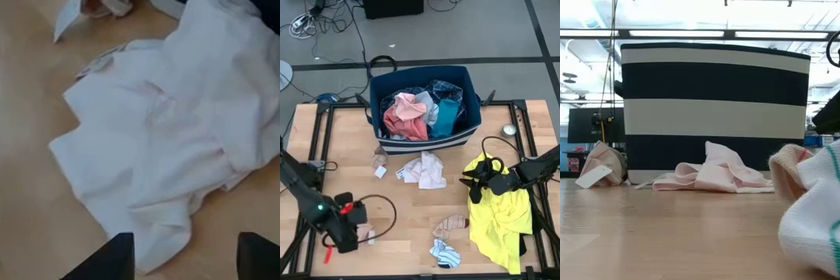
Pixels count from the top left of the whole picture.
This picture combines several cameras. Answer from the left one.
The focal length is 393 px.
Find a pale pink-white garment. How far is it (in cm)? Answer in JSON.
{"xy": [176, 132], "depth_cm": 21.5}
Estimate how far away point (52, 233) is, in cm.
23.9
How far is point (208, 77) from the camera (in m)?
0.204
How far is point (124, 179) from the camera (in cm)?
22.2
